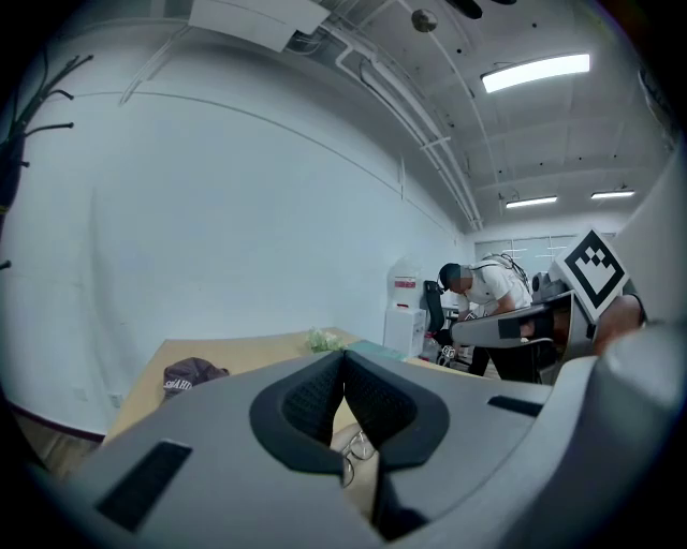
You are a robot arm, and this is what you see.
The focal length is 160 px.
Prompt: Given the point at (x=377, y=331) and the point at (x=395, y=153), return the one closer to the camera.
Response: The point at (x=377, y=331).

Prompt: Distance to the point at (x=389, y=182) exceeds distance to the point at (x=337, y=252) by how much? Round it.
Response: Approximately 0.5 meters.

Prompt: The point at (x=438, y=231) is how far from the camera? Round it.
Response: Approximately 2.8 meters.

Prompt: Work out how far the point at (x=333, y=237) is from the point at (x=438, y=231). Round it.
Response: Approximately 2.5 meters.

